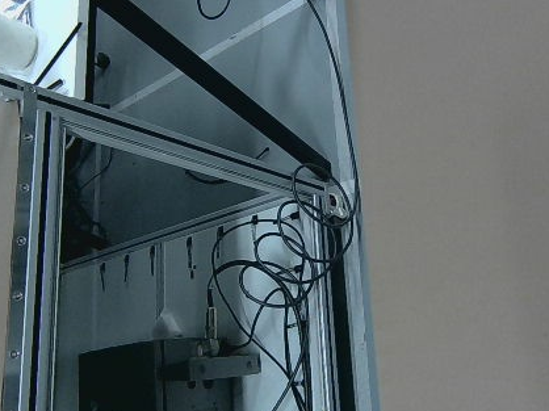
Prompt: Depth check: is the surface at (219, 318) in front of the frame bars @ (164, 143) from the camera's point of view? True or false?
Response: False

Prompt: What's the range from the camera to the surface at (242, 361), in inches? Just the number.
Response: 51

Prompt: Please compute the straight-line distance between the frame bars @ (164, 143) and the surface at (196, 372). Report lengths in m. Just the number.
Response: 0.48

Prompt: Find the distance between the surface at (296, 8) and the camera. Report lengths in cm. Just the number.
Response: 166

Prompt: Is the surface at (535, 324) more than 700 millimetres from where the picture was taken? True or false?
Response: False

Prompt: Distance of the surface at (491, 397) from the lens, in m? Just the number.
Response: 0.38

